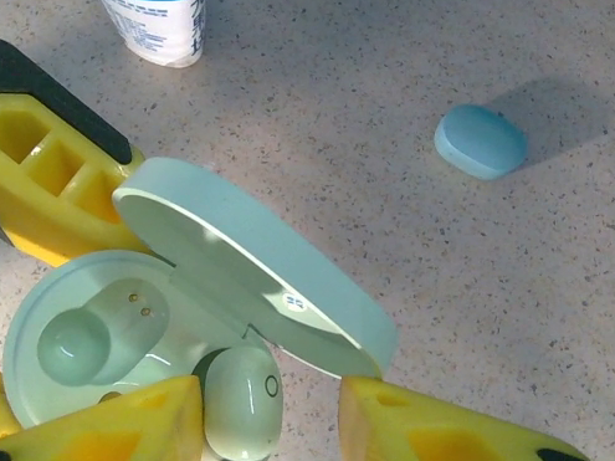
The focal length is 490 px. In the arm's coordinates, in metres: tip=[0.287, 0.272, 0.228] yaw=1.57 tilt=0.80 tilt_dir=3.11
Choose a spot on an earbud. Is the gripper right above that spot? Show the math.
Earbud: pixel (241, 379)
Spot straight below the gripper: (268, 400)
Error right in the image ~ -0.005 m
Error up in the image ~ 0.004 m
Image right, in the arm's axes = (cos(yaw), sin(yaw)) = (cos(1.57), sin(1.57)) = (0.001, 1.000)
Image up, in the arm's axes = (-sin(yaw), cos(yaw)) = (-1.000, 0.001)
Move = error right * image right + error up * image up = -0.005 * (0.001, 1.000) + 0.004 * (-1.000, 0.001) = (-0.004, -0.005) m
Target = tip + move = (0.287, 0.272) + (-0.004, -0.005) = (0.283, 0.267) m
Length of the move = sqrt((-0.004)**2 + (-0.005)**2) = 0.006 m
Lined up (within 0.02 m)? 0.006 < 0.02, so yes
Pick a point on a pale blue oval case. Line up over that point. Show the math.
Pale blue oval case: pixel (476, 139)
Spot straight below the gripper: (268, 400)
Error right in the image ~ 0.147 m
Error up in the image ~ 0.160 m
Image right, in the arm's axes = (cos(yaw), sin(yaw)) = (cos(1.57), sin(1.57)) = (0.001, 1.000)
Image up, in the arm's axes = (-sin(yaw), cos(yaw)) = (-1.000, 0.001)
Move = error right * image right + error up * image up = 0.147 * (0.001, 1.000) + 0.160 * (-1.000, 0.001) = (-0.160, 0.147) m
Target = tip + move = (0.287, 0.272) + (-0.160, 0.147) = (0.127, 0.419) m
Length of the move = sqrt((-0.160)**2 + 0.147**2) = 0.217 m
Already lined up (within 0.02 m)? 0.217 >= 0.02, so no
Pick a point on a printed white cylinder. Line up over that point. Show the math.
Printed white cylinder: pixel (164, 31)
Spot straight below the gripper: (268, 400)
Error right in the image ~ -0.060 m
Error up in the image ~ 0.223 m
Image right, in the arm's axes = (cos(yaw), sin(yaw)) = (cos(1.57), sin(1.57)) = (0.001, 1.000)
Image up, in the arm's axes = (-sin(yaw), cos(yaw)) = (-1.000, 0.001)
Move = error right * image right + error up * image up = -0.060 * (0.001, 1.000) + 0.223 * (-1.000, 0.001) = (-0.223, -0.060) m
Target = tip + move = (0.287, 0.272) + (-0.223, -0.060) = (0.064, 0.212) m
Length of the move = sqrt((-0.223)**2 + (-0.060)**2) = 0.231 m
Already lined up (within 0.02 m)? 0.231 >= 0.02, so no
